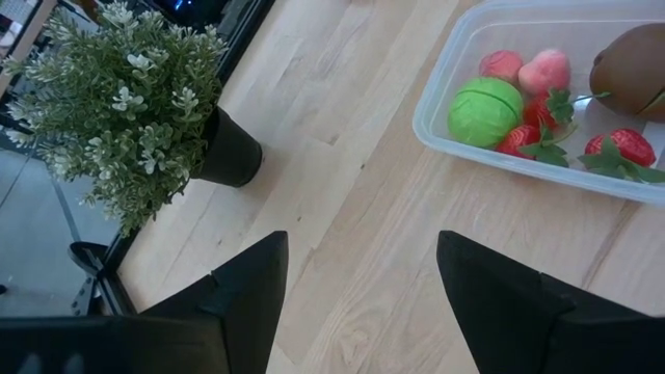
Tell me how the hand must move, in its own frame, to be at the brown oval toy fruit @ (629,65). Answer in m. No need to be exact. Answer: 0.16 meters right, 0.06 meters up, 0.11 meters forward
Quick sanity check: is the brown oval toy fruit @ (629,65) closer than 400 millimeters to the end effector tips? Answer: Yes
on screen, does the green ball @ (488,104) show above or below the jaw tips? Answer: Above
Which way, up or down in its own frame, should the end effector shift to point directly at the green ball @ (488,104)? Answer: Up
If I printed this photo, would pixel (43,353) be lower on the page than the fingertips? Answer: Yes
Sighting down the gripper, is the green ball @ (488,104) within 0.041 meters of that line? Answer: No
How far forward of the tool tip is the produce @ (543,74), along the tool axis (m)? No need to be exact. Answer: 0.15 meters
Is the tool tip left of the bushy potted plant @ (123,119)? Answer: No
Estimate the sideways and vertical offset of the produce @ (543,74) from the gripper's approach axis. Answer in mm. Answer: 135 millimeters right, 52 millimeters up
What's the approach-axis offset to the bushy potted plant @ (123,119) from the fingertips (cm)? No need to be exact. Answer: 17 centimeters
